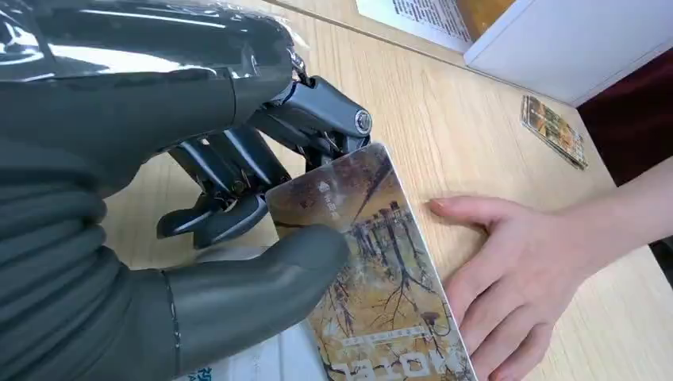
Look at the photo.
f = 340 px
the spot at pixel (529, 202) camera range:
307 millimetres
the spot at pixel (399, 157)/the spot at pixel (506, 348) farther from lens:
The spot at pixel (399, 157)
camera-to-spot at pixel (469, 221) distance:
249 millimetres
